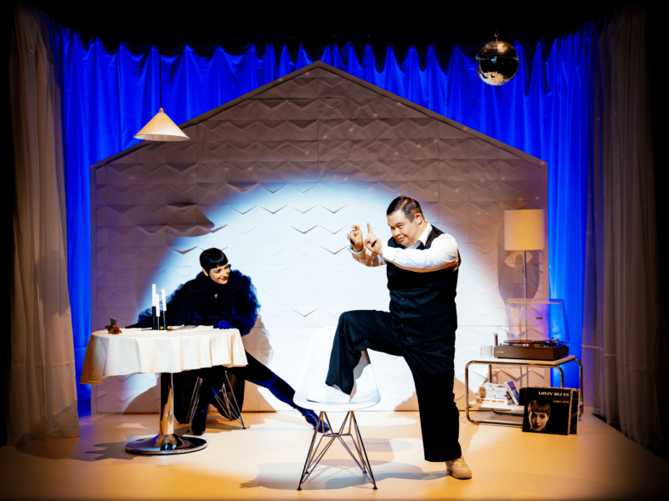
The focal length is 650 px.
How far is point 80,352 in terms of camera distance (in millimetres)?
5827

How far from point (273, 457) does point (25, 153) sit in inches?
106

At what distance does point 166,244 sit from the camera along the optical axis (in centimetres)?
543

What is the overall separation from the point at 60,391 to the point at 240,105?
265 centimetres

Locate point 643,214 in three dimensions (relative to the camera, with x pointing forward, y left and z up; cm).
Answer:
(432, -204, 24)

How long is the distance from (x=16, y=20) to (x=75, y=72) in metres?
1.61

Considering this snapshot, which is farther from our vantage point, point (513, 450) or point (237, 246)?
point (237, 246)

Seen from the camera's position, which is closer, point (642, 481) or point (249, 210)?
point (642, 481)

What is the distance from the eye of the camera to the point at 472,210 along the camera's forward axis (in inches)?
213

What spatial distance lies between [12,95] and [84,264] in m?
2.00

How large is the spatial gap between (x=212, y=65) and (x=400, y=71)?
6.07 ft

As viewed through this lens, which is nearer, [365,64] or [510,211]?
[510,211]

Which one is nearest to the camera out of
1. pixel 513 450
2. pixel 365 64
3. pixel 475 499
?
pixel 475 499

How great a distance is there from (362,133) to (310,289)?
137 centimetres

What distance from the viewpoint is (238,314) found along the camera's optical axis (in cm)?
498

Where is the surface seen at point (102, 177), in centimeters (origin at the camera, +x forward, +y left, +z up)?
(542, 193, 61)

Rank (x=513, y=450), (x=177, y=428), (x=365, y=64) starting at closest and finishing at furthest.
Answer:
(x=513, y=450) → (x=177, y=428) → (x=365, y=64)

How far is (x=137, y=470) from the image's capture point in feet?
12.5

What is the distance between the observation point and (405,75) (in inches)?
253

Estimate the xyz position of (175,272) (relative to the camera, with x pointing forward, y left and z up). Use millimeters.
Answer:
(5428, 1324, -180)

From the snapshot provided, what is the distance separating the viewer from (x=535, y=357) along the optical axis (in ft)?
15.8

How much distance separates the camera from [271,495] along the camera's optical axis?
336 cm

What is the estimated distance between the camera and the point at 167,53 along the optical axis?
6375mm
